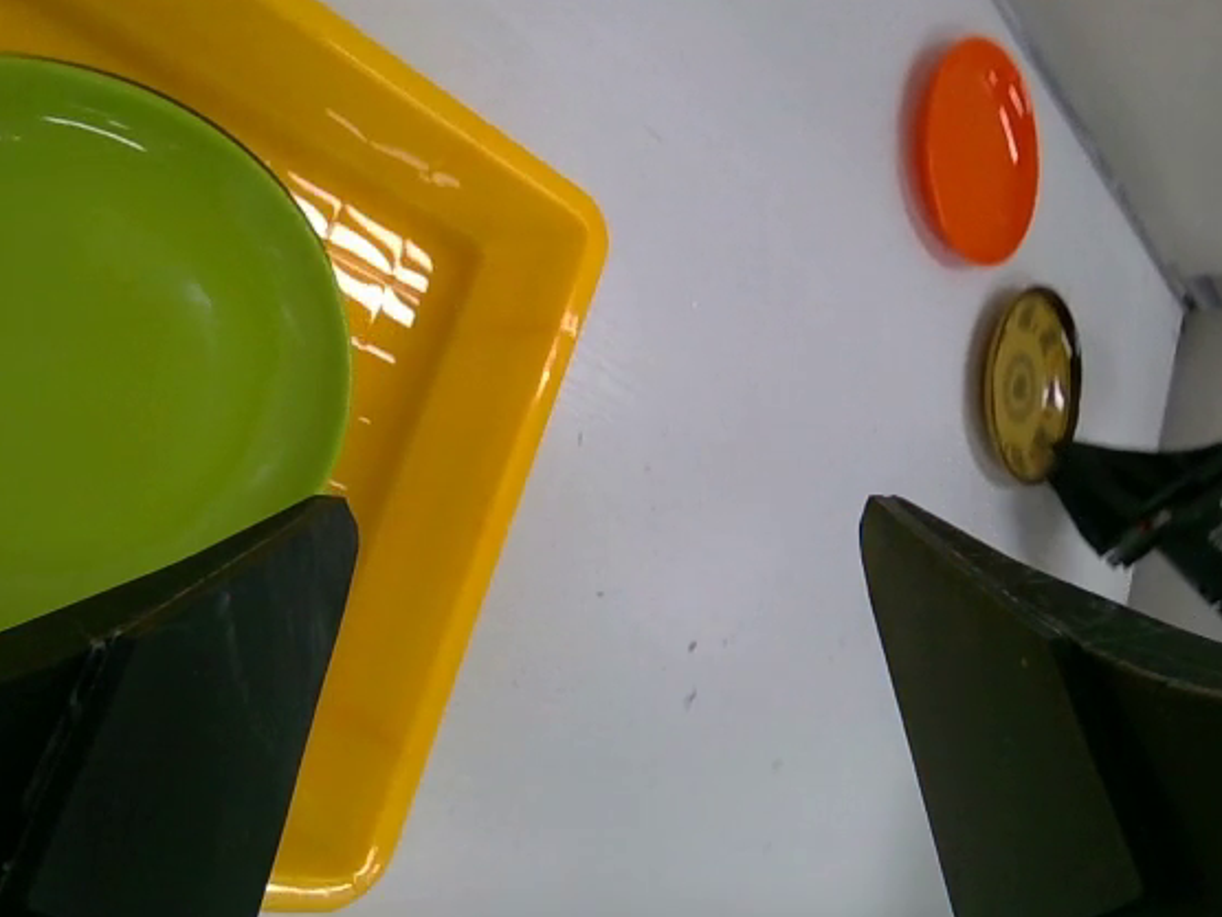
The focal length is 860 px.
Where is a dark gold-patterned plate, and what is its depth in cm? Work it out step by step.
Location: (1034, 350)
Opposite edges: (1031, 289), (1031, 482)
Size in the image = 482 - 289 = 193 px
Real size ~ 14.7 cm
Depth = focal length * real size / size in the image = 860 * 14.7 / 193 = 65.5 cm
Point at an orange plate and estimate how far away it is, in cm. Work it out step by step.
Location: (974, 155)
Opposite edges: (976, 38), (976, 262)
Size in the image = 262 - 38 = 224 px
Real size ~ 14.4 cm
Depth = focal length * real size / size in the image = 860 * 14.4 / 224 = 55.3 cm
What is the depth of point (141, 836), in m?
0.088
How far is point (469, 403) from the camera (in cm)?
31.5
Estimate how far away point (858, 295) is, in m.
0.512
